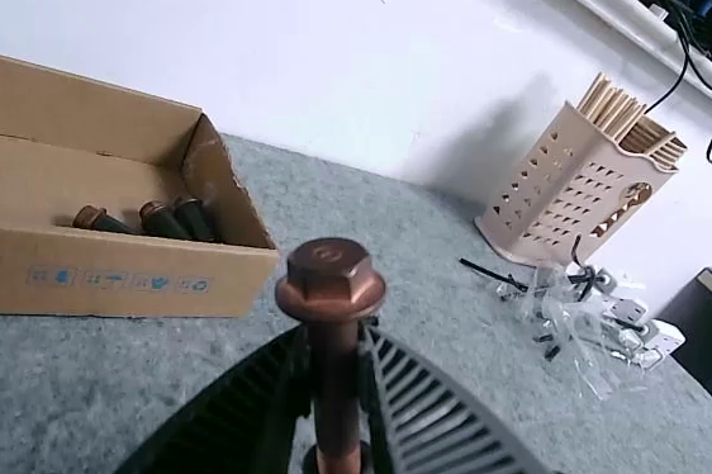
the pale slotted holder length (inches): 8.7
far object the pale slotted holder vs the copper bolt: pale slotted holder
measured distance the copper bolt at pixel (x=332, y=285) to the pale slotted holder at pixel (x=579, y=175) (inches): 19.8
